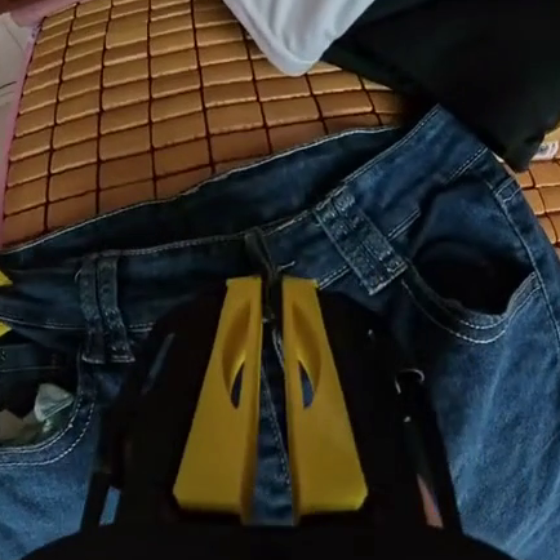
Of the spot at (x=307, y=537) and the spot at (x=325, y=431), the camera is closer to the spot at (x=307, y=537).
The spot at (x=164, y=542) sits 5 cm from the camera.
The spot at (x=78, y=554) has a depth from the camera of 4 cm.
